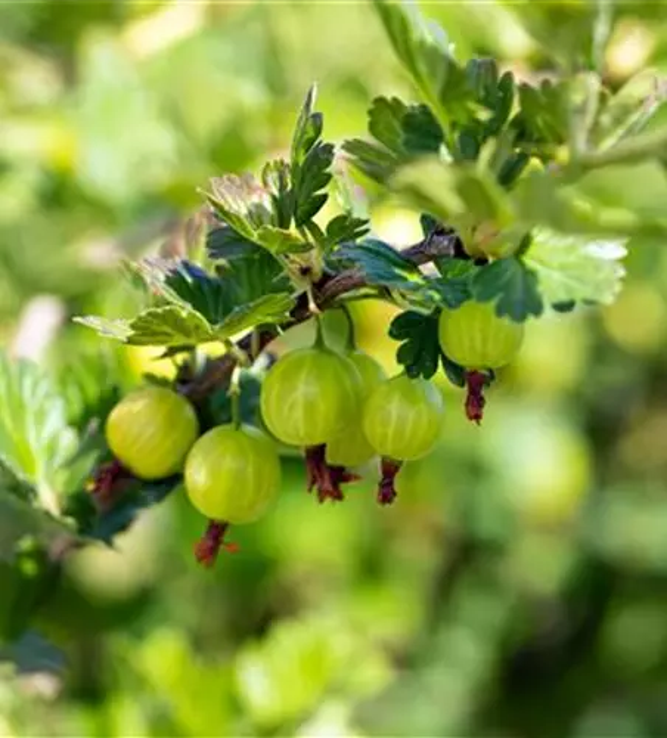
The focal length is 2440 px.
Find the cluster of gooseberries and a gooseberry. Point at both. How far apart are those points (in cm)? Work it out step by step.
Cluster of gooseberries: at (307, 419), depth ~ 39.2 cm
Gooseberry: at (402, 425), depth ~ 38.8 cm
Offset in the image plane ~ 1.5 cm
Depth offset = 39.2 - 38.8 = 0.4 cm
Distance = sqrt(offset in the image plane**2 + depth offset**2) = sqrt(1.5**2 + 0.4**2) = 1.6 cm
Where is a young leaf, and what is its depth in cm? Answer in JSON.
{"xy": [309, 164], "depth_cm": 38.7}
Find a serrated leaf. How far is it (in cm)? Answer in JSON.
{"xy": [155, 328], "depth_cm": 39.1}
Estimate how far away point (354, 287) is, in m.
0.391
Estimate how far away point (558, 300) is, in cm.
36.6
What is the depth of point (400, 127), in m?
0.390
